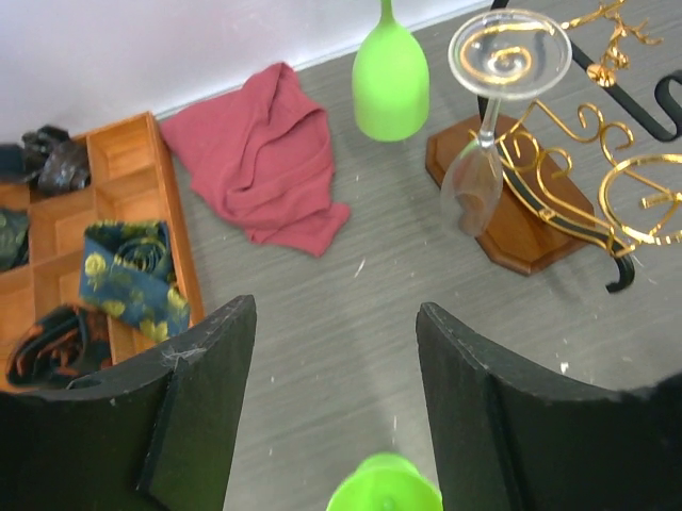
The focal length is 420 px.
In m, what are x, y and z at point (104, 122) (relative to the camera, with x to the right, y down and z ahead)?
(-0.351, -0.199, 0.614)

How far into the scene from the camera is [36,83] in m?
0.529

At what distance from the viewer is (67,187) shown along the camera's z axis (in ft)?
1.632

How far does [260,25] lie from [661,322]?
605mm

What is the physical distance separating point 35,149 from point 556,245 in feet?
2.059

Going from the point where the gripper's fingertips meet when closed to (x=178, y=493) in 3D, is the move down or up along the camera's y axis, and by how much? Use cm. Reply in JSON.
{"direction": "down", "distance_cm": 3.0}

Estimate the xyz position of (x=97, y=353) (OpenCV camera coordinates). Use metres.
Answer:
(-0.248, 0.098, 0.420)

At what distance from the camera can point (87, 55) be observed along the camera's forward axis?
1.709 feet

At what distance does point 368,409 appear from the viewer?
17.12 inches

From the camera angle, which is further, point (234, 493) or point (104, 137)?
point (104, 137)

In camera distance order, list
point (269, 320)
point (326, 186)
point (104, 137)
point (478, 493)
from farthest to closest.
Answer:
point (104, 137)
point (326, 186)
point (269, 320)
point (478, 493)

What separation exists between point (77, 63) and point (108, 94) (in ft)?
0.182

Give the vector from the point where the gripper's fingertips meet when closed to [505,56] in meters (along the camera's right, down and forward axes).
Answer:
(0.103, -0.140, 0.104)

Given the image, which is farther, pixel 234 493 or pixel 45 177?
pixel 45 177

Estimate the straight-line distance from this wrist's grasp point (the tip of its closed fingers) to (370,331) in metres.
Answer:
0.324

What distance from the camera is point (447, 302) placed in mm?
468

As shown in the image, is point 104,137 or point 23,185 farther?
point 104,137

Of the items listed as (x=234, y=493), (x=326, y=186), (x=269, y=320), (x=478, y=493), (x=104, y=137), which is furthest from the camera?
(x=104, y=137)

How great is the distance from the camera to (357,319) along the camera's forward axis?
1.546ft

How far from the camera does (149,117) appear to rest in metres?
0.549

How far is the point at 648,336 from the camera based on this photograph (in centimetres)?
43.3

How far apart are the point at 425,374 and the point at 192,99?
619 mm

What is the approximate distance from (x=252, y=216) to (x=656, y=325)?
45.8 centimetres

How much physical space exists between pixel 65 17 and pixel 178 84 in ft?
0.496

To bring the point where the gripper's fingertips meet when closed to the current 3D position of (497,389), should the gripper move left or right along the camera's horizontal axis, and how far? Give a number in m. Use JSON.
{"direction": "right", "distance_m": 0.030}

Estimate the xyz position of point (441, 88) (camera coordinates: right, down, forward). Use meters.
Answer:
(0.140, -0.235, 0.580)

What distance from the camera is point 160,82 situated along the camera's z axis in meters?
0.588
